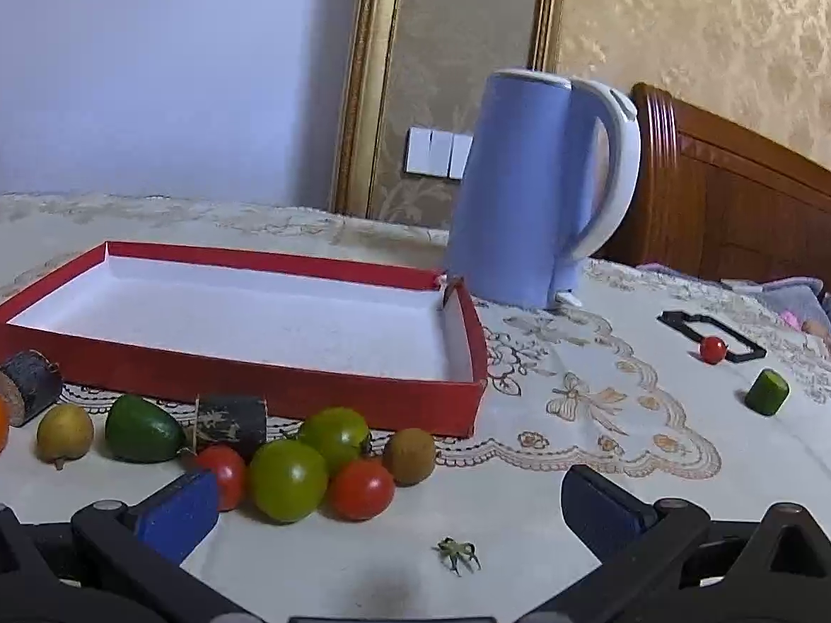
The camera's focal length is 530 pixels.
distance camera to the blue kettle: 0.475 metres
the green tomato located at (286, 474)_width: 0.033 metres
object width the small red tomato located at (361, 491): 0.028 metres
